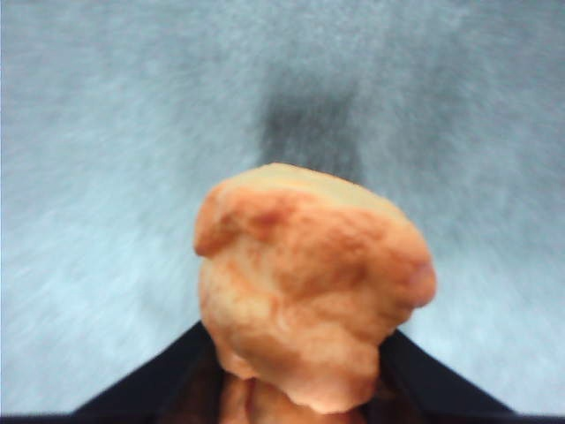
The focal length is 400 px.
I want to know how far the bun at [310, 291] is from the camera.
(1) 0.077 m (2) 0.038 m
(1) 0.077 m
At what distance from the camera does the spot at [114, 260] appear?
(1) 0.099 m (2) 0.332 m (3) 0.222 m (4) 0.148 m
(4) 0.148 m
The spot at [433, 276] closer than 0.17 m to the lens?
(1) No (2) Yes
(2) Yes
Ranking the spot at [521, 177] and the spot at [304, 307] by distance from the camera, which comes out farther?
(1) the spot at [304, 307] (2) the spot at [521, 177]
(2) the spot at [521, 177]
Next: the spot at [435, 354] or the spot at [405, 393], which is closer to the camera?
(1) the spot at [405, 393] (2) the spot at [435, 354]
(1) the spot at [405, 393]
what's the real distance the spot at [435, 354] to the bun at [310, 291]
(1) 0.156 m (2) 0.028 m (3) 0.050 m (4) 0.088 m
(4) 0.088 m
